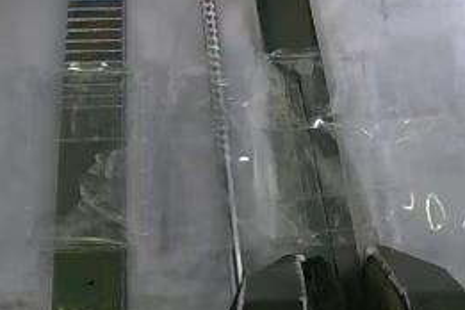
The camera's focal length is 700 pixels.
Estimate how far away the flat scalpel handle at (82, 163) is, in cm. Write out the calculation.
True span ≈ 1.0 cm
Edges: (59, 163), (123, 163)
Apparent span = 123 - 59 = 64 px
Distance from the camera = focal length × true span / apparent span = 700 × 1.0 / 64 = 10.9 cm
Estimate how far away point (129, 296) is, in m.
0.10
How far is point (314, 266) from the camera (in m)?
0.10
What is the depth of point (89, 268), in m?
0.11
